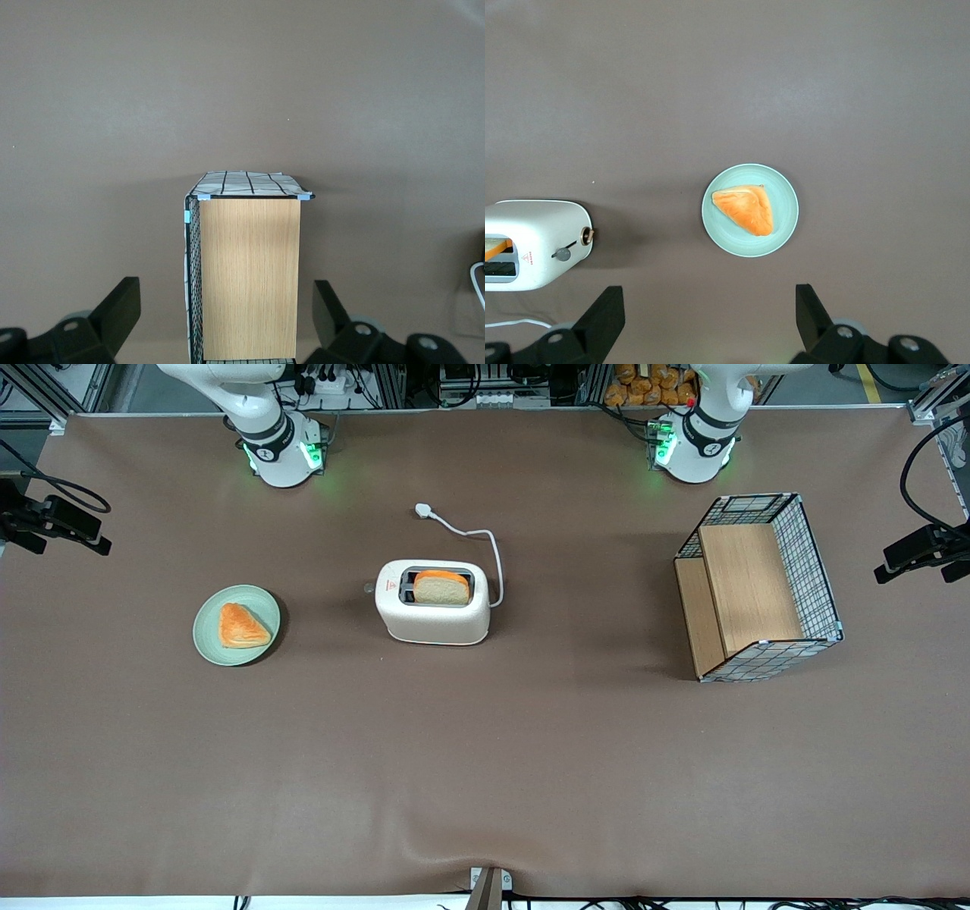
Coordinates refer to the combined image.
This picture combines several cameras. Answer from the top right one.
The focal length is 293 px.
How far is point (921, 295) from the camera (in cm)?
65.1
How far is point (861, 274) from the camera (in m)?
0.647
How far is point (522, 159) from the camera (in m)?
0.629
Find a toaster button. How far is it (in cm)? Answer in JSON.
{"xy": [561, 254], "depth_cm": 50.6}
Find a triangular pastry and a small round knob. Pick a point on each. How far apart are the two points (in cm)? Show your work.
Triangular pastry: at (744, 210), depth ≈ 58.6 cm
Small round knob: at (586, 236), depth ≈ 60.5 cm
Gap across the image ≈ 33.3 cm
Depth gap = 60.5 - 58.6 = 1.9 cm
Straight-line distance = √(gap across the image² + depth gap²) = √(33.3² + 1.9²) = 33.4 cm
